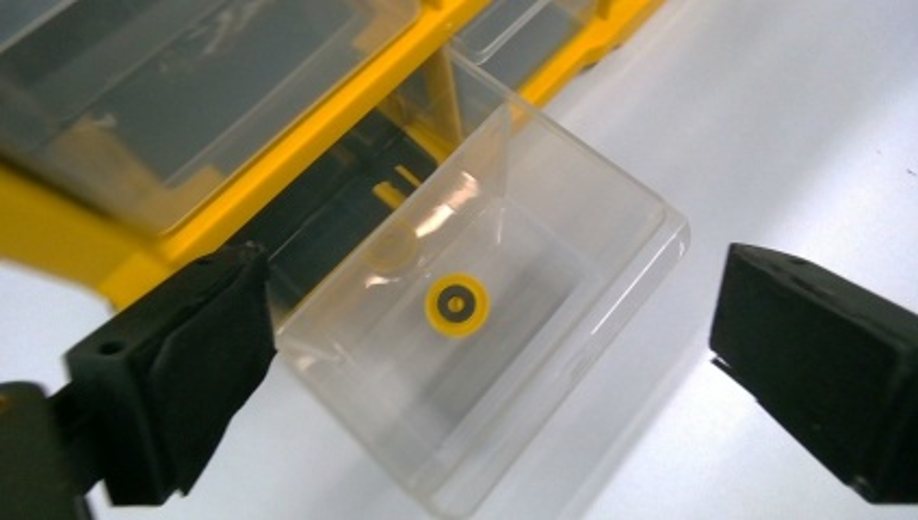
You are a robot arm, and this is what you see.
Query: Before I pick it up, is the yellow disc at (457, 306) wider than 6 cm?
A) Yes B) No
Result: B)
